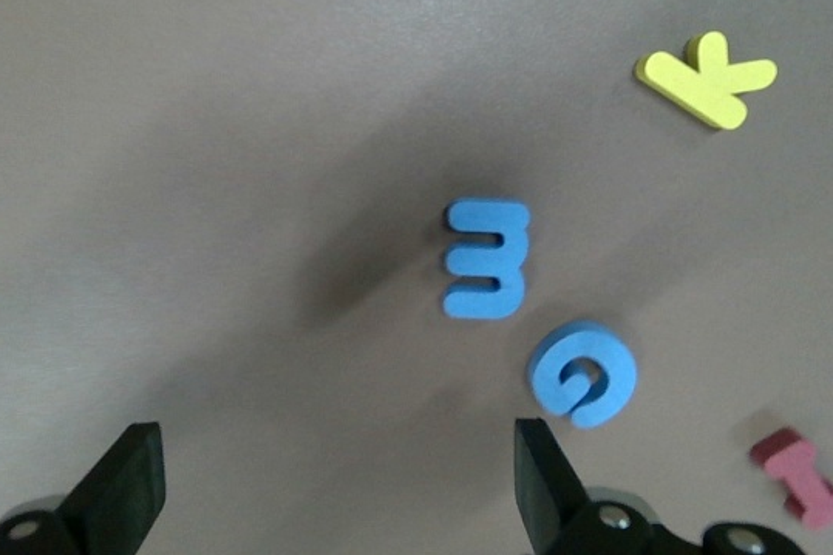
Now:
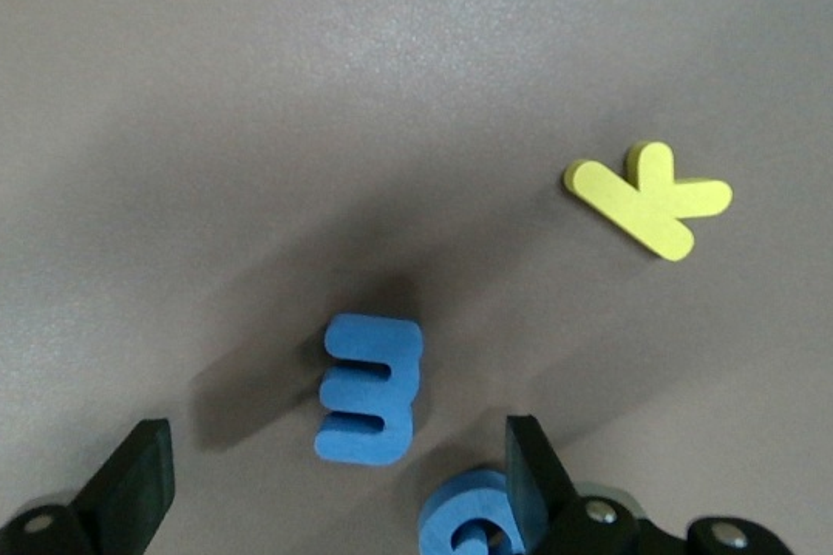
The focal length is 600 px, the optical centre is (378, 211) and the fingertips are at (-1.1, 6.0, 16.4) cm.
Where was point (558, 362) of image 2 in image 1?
[642, 226]
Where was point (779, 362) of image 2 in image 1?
[822, 212]
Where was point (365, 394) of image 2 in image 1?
[483, 260]
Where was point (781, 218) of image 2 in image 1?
[818, 88]
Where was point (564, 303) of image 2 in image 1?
[643, 175]
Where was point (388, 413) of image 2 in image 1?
[503, 274]
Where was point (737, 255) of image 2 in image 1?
[783, 122]
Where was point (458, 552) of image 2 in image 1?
[565, 386]
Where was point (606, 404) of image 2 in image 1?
[684, 259]
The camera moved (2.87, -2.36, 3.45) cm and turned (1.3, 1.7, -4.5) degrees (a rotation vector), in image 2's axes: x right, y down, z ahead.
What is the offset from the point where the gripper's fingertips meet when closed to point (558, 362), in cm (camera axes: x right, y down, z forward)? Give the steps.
Match in image 1: (642, 226)
Lens distortion: small
Corrected for the turn = (642, 226) rotated by (-1.3, -1.7, 4.5) degrees = (619, 259)
Disparity in y = 259 - 362 = -103 px
Pixels from centre = 259 - 211 = 48 px
Depth = (focal length * move down - pixels from centre * move ahead) / disparity = (600 * (-2.36) - 48 * 3.45) / (-103) = (-1416 - 165.6) / (-103) = -1581.6 / (-103) = 15.4 cm
Right of the camera = (x - centre x) * depth / focal length = (558 - 378) * 15.4 / 600 = 4.6 cm
Down from the camera = (y - centre y) * depth / focal length = (362 - 211) * 15.4 / 600 = 3.9 cm
Offset = (right, down, depth) - fingertips = (4.6, 3.9, 15.4) - (-1.1, 6.0, 16.4) = (5.7, -2.1, -1.0) cm
Would the fingertips close on that exact spot? no
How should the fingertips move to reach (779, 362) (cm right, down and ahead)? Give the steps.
Match in image 1: (822, 212)
Lens distortion: small
Corrected for the turn = (822, 212) rotated by (-1.3, -1.7, 4.5) degrees = (794, 259)
Disparity in y = 259 - 362 = -103 px
Pixels from centre = 259 - 211 = 48 px
Depth = (focal length * move down - pixels from centre * move ahead) / disparity = (600 * (-2.36) - 48 * 3.45) / (-103) = (-1416 - 165.6) / (-103) = -1581.6 / (-103) = 15.4 cm
Right of the camera = (x - centre x) * depth / focal length = (779 - 378) * 15.4 / 600 = 10.3 cm
Down from the camera = (y - centre y) * depth / focal length = (362 - 211) * 15.4 / 600 = 3.9 cm
Offset = (right, down, depth) - fingertips = (10.3, 3.9, 15.4) - (-1.1, 6.0, 16.4) = (11.4, -2.1, -1.0) cm
Would the fingertips close on that exact spot? no
